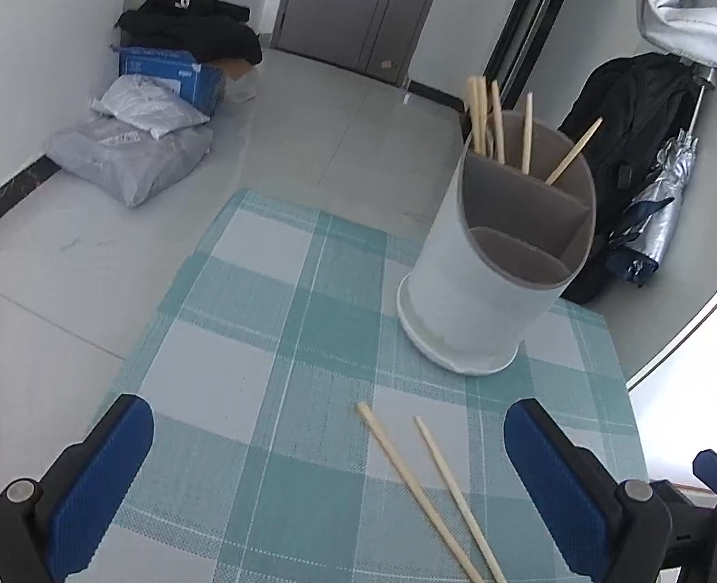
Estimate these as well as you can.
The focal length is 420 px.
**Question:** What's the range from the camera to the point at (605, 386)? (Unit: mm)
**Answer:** 373

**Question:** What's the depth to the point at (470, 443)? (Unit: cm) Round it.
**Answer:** 28

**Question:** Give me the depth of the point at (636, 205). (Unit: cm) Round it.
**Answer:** 45

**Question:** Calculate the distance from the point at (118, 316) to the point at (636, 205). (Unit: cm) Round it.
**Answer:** 89

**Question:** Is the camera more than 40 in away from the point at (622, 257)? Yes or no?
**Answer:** No.

